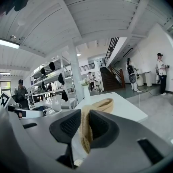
Tell me: the weave at (85, 130) or the surface at (109, 110), which is nearer the camera? Answer: The weave at (85, 130).
From where the camera stands, is the white table at (124, 108) or the surface at (59, 97) closer? Answer: The white table at (124, 108).
The white table at (124, 108) from the weave at (85, 130), distance? Answer: 0.41 metres.
The surface at (81, 56) is how far from the camera? Answer: 6.23 metres.
Is the surface at (127, 91) farther from the camera than the surface at (76, 100), or is it the other way around? Answer: The surface at (127, 91).
